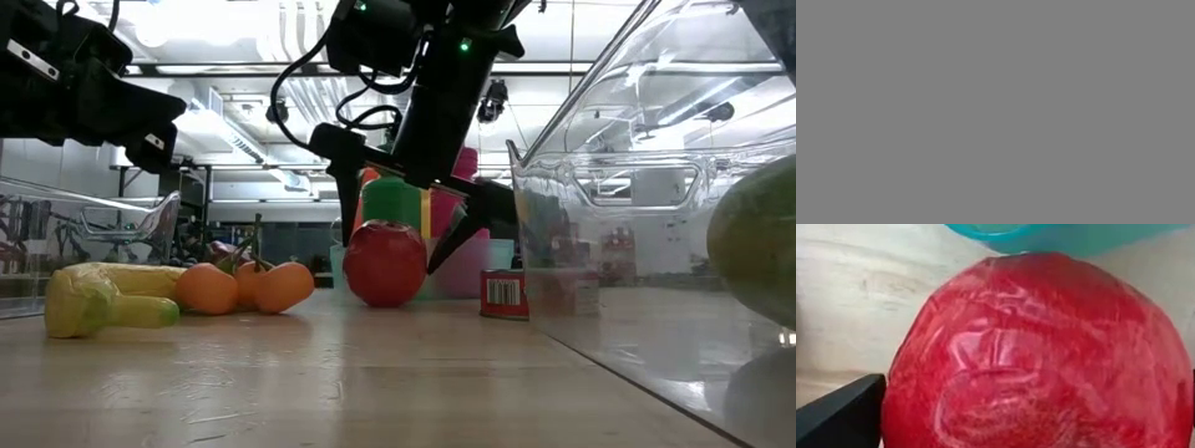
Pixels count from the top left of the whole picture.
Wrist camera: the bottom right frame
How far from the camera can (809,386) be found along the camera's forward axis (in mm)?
187

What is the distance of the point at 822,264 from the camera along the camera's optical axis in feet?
0.609

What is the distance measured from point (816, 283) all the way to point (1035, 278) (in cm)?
13.3

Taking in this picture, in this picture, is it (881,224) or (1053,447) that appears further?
(881,224)

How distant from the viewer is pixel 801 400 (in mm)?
188

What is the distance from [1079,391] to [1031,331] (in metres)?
0.014

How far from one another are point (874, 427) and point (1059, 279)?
2.15 inches

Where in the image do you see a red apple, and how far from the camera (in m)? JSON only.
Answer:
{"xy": [1035, 404], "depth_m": 0.073}

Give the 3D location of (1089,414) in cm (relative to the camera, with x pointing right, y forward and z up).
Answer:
(1.7, 7.3, -1.4)

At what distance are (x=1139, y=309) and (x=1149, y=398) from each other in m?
0.019

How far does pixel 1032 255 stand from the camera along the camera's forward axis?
97mm

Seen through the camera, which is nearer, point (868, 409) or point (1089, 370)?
point (1089, 370)

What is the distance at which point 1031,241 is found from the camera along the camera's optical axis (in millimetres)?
100

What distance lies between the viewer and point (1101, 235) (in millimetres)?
118

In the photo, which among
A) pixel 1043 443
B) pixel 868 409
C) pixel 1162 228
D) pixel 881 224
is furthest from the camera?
pixel 881 224

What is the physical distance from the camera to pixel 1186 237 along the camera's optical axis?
0.138 meters

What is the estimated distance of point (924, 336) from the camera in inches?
3.41

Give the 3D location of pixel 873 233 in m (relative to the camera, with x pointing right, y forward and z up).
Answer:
(-0.052, 0.177, 0.044)
